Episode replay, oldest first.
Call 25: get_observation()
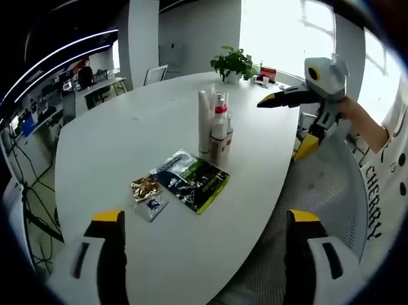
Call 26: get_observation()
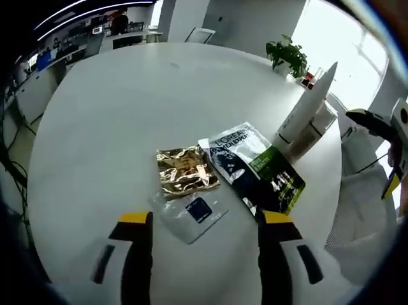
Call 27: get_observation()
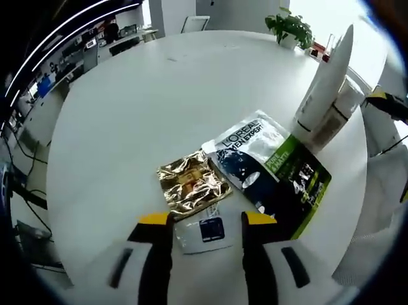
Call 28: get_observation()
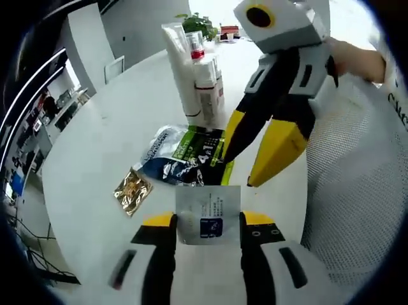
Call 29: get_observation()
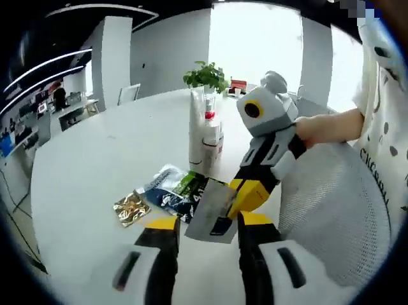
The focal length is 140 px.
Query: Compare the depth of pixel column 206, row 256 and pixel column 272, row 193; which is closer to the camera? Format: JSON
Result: {"estimate": "pixel column 206, row 256"}
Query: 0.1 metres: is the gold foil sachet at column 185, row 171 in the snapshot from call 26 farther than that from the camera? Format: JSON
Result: {"estimate": true}
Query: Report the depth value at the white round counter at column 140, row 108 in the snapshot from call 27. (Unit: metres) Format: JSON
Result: {"estimate_m": 0.204}
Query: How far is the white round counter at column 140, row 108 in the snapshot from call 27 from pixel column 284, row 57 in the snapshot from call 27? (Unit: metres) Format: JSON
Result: {"estimate_m": 0.608}
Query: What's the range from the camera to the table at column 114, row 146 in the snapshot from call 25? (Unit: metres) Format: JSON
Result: {"estimate_m": 0.380}
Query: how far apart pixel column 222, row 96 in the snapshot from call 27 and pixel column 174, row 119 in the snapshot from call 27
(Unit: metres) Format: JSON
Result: {"estimate_m": 0.090}
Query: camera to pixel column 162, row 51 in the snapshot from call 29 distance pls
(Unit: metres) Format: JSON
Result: {"estimate_m": 2.297}
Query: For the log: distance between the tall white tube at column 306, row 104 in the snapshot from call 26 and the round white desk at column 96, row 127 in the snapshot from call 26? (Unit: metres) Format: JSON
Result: {"estimate_m": 0.315}
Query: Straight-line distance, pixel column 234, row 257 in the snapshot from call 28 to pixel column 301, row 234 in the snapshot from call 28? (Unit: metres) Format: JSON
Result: {"estimate_m": 0.092}
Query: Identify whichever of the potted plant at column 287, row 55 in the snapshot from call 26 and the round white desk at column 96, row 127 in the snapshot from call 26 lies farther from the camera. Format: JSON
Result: {"estimate": "potted plant"}
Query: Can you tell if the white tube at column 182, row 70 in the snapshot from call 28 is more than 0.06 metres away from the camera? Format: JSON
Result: {"estimate": true}
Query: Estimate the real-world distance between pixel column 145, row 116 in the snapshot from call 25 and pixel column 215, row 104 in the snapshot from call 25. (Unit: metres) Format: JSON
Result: {"estimate_m": 0.401}
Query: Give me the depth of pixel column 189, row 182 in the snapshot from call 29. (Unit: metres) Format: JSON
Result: {"estimate_m": 0.279}
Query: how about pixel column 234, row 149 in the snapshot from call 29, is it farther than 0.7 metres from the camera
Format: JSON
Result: {"estimate": false}
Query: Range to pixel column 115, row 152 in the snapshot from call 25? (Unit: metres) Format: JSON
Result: {"estimate_m": 0.357}
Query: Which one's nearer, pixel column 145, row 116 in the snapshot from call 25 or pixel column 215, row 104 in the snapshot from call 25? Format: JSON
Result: {"estimate": "pixel column 215, row 104 in the snapshot from call 25"}
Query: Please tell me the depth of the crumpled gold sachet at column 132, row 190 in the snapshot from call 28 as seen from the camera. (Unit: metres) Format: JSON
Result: {"estimate_m": 0.189}
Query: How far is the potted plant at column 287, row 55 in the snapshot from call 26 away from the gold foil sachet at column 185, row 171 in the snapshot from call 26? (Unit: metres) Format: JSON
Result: {"estimate_m": 1.042}
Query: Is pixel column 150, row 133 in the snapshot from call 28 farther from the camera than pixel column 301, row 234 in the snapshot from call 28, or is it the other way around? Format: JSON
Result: {"estimate": "pixel column 150, row 133 in the snapshot from call 28"}
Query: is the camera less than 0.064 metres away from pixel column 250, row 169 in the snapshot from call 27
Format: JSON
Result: {"estimate": false}
